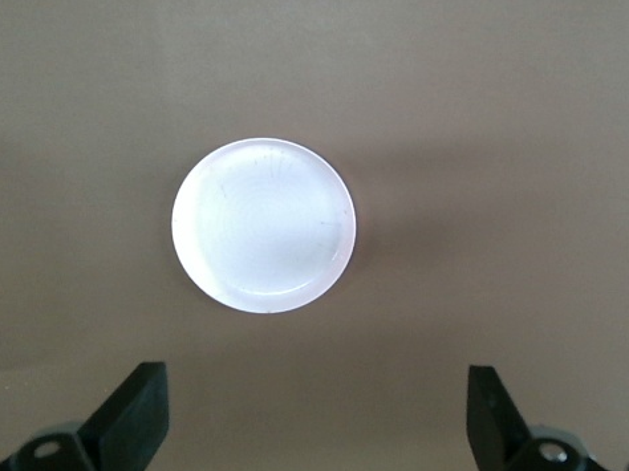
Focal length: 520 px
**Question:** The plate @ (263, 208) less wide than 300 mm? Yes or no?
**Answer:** Yes

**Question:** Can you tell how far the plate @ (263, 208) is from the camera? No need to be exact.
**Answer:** 534 mm or so.

